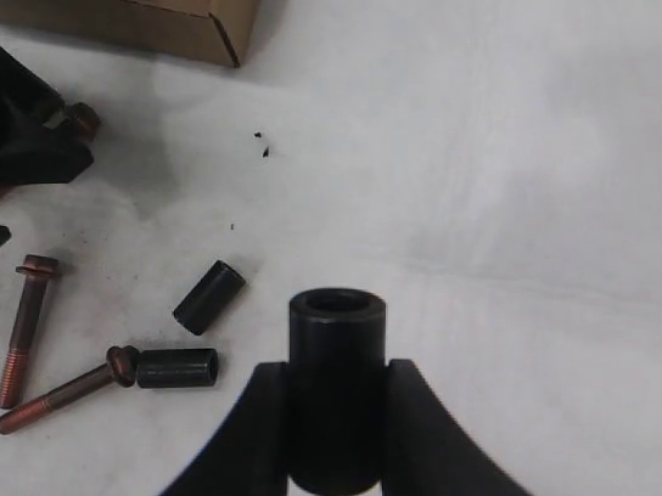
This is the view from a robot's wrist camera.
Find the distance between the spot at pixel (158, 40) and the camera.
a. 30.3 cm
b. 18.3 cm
a.
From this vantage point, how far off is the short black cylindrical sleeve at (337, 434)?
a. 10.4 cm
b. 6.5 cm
a.
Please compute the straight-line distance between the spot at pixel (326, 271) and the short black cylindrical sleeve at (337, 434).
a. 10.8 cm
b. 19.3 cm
b.
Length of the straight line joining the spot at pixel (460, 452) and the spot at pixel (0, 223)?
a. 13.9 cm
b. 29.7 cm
b.
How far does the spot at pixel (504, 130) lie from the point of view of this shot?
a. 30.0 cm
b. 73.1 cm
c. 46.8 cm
a.
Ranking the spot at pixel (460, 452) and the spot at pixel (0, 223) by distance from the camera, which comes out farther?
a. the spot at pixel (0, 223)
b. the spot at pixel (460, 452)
a.
